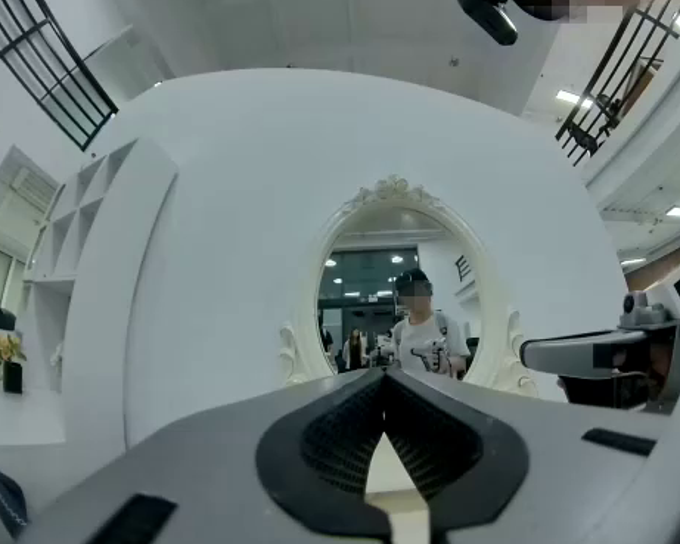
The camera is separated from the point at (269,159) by 84 centimeters.
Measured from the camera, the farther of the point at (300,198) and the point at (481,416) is the point at (300,198).
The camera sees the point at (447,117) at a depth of 77 centimeters.
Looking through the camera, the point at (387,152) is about 73 centimeters away.
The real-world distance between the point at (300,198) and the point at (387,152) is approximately 36 centimeters.
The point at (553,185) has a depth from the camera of 59 centimeters.
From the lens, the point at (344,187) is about 71 centimeters away.
